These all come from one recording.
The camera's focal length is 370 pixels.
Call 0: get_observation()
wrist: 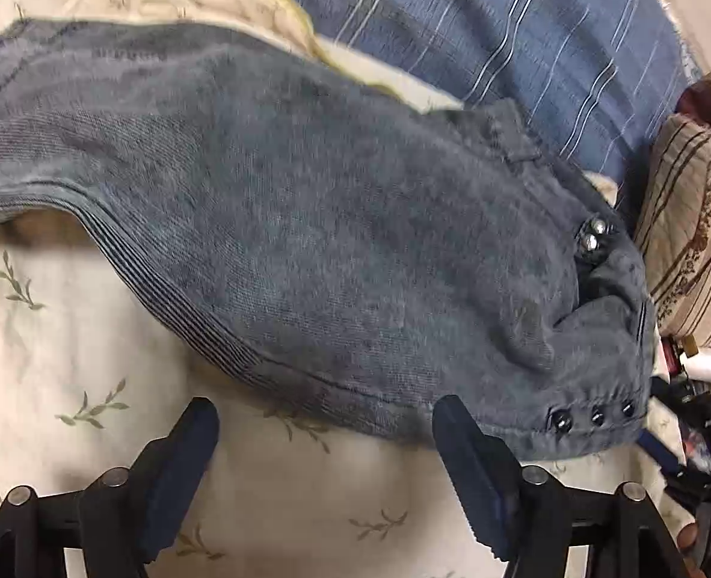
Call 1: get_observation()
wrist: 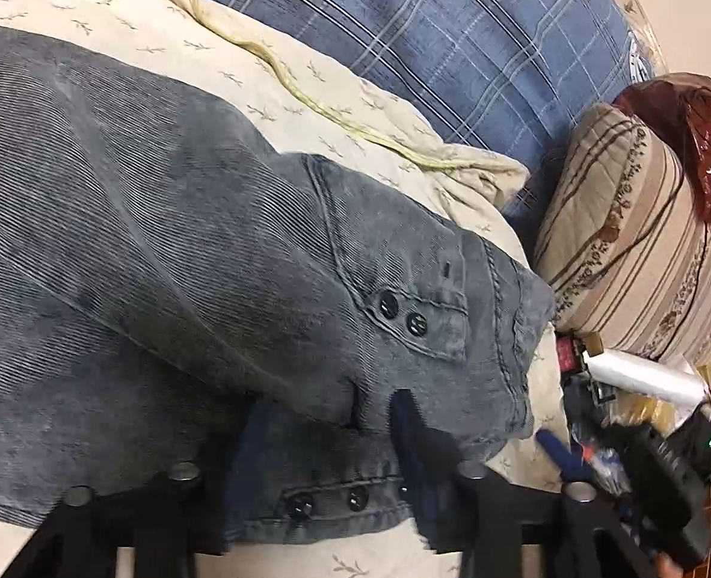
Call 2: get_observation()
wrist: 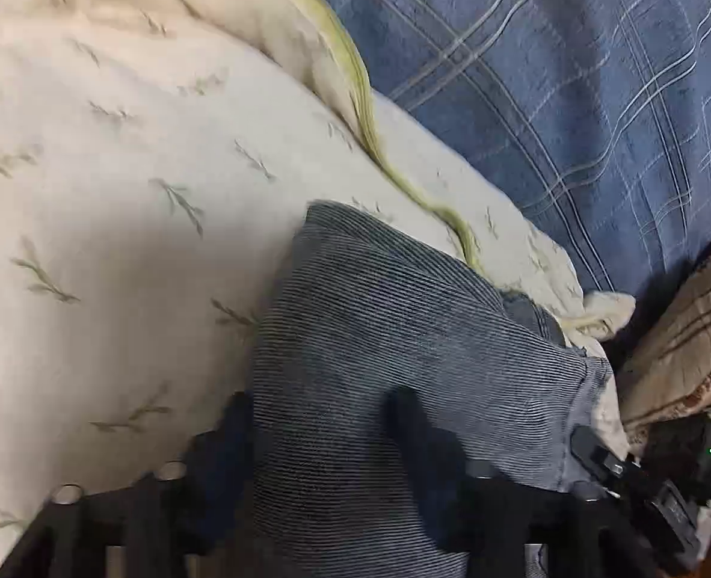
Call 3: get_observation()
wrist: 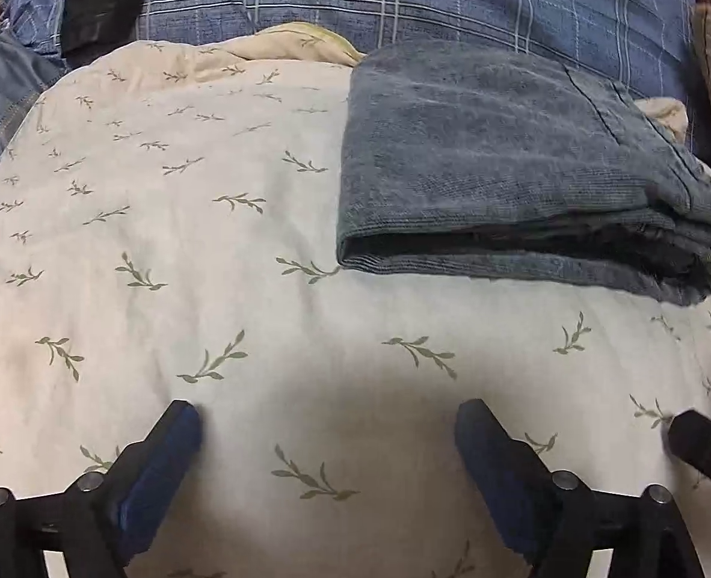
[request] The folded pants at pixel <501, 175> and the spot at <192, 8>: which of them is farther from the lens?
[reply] spot at <192, 8>
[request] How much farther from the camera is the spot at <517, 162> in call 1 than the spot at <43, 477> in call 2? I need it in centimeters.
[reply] 34.3
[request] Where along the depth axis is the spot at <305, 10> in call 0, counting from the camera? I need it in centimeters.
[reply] 25.7
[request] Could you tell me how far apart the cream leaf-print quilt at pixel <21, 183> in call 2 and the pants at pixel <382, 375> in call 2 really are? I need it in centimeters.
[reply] 15.1
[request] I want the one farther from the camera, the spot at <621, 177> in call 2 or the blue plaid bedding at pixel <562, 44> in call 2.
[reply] spot at <621, 177> in call 2
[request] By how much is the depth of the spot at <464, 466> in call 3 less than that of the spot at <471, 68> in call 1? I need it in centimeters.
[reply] 23.2
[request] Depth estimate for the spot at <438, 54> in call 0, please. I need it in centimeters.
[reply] 29.6
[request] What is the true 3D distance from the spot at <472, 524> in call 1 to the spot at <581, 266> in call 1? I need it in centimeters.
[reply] 47.0
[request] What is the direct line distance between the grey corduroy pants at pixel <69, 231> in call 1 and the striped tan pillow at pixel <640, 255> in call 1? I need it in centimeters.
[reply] 50.7
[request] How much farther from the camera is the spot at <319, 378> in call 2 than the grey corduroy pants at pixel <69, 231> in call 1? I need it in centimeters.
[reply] 3.0
